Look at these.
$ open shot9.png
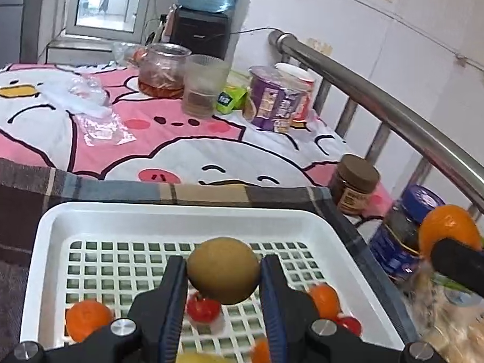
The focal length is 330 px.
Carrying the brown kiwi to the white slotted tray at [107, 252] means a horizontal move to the left in the frame.
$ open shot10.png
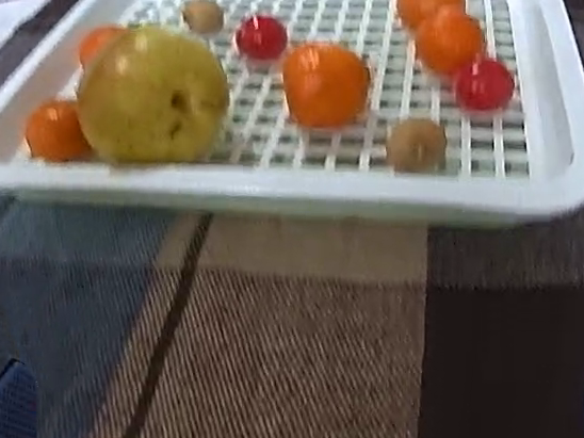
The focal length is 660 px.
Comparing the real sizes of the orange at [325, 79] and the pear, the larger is the pear.
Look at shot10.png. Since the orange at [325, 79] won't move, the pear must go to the right in the image to meet it.
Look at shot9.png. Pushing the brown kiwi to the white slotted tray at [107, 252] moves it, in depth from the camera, farther
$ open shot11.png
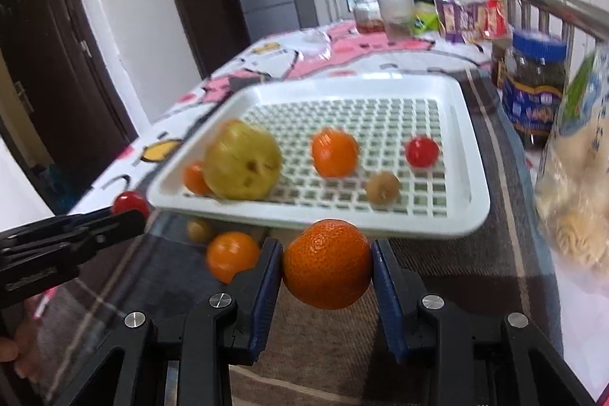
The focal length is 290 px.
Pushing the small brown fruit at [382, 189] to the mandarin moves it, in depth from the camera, closer
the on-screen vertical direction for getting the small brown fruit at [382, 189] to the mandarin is down
